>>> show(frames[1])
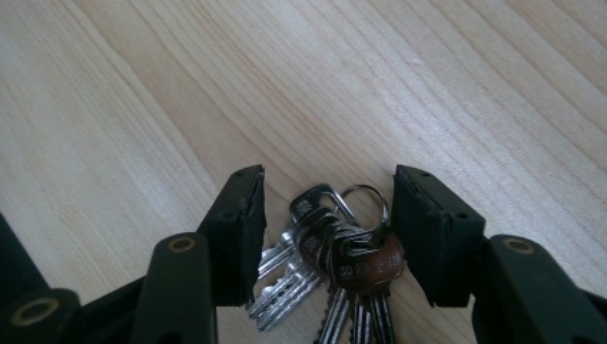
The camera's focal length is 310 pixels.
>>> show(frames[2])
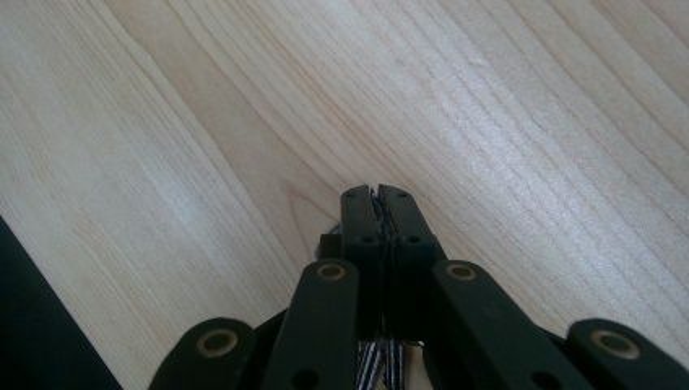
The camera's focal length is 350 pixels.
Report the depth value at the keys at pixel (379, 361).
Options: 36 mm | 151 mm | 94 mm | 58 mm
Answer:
94 mm
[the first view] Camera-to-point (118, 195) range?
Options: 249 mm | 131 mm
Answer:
131 mm
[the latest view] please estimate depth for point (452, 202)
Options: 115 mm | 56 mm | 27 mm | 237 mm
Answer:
115 mm
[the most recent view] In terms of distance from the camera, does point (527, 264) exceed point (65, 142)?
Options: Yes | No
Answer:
No
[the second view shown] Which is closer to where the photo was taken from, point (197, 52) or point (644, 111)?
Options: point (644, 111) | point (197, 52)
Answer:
point (644, 111)
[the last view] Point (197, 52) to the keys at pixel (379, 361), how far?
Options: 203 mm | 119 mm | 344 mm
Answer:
119 mm
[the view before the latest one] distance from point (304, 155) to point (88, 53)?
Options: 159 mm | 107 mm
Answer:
107 mm
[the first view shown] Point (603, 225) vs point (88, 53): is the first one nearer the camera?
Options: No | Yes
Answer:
Yes
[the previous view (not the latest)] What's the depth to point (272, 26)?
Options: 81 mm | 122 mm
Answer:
122 mm
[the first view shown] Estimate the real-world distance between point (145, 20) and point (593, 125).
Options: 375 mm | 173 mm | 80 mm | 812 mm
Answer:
173 mm
